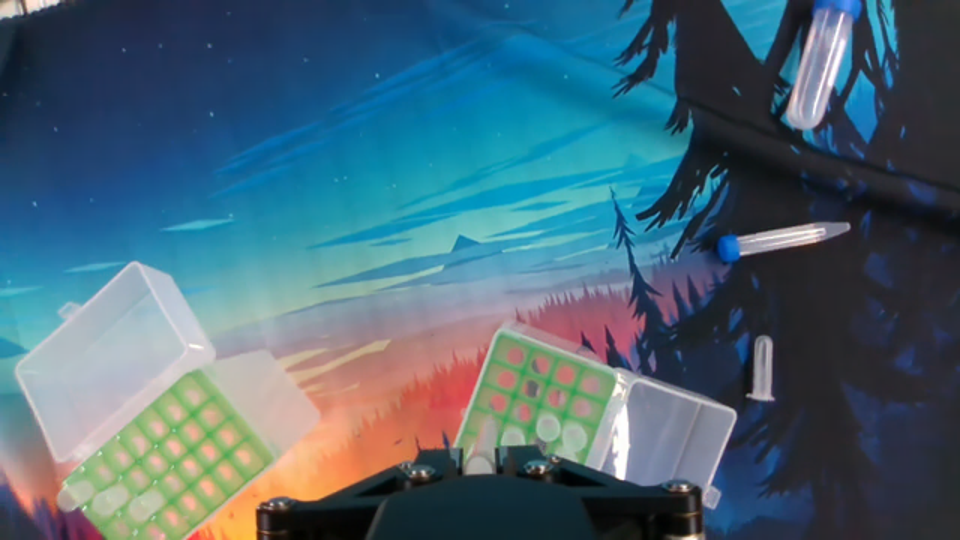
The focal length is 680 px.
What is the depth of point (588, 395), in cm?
44.7
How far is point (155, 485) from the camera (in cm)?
46.3
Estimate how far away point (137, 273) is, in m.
0.506
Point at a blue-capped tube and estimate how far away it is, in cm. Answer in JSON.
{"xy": [801, 117], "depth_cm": 55.7}
